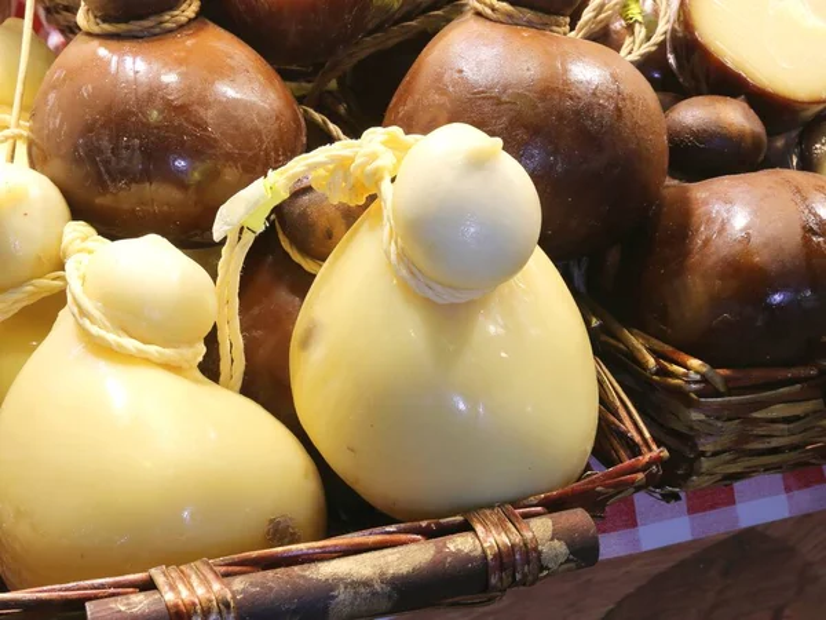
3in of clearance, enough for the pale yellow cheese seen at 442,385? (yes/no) no
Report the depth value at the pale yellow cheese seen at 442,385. 22.8in from the camera.
